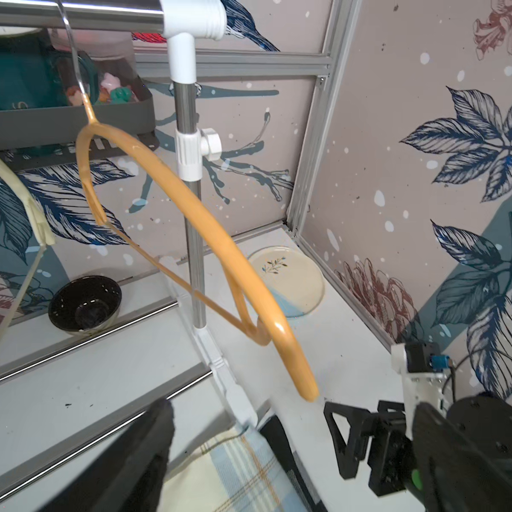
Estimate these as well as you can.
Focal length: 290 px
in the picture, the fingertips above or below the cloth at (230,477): above
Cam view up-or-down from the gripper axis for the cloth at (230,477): down
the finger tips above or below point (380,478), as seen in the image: above
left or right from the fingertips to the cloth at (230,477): left
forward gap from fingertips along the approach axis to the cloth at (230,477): 174 mm
